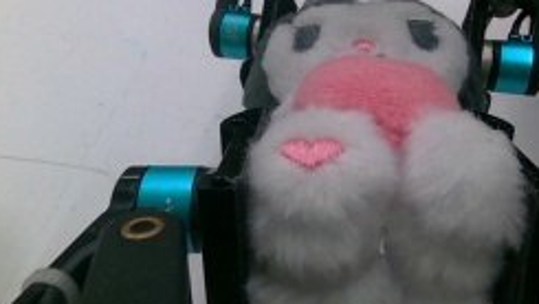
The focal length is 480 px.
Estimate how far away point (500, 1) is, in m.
0.134
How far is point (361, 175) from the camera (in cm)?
7.0
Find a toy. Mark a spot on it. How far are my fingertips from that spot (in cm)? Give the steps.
Where the fingertips would meet: at (355, 154), depth ≈ 11.4 cm
Toy: at (388, 183), depth ≈ 7.1 cm
Ahead = object depth - fingertip depth = 7.1 - 11.4 = -4.3 cm
Right of the fingertips ≈ 0.1 cm
Down from the fingertips ≈ 0.2 cm
Straight-line distance = √(ahead² + right² + down²) = √((-4.3)² + 0.1² + 0.2²) = 4.3 cm
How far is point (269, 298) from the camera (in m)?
0.074
